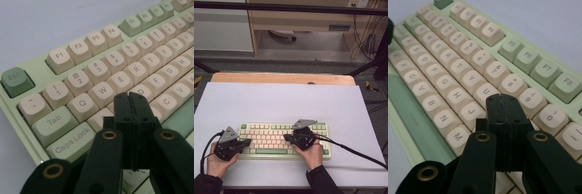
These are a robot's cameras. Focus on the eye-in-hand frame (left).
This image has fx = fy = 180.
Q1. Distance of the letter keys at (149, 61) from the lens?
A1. Estimated at 15.6 cm.

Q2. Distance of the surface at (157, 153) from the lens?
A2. Estimated at 6.2 cm.

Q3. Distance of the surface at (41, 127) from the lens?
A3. Estimated at 11.8 cm.

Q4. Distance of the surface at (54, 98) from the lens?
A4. Estimated at 12.8 cm.

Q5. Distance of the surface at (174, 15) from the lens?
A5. Estimated at 20.5 cm.

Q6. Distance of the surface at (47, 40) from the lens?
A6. Estimated at 21.6 cm.

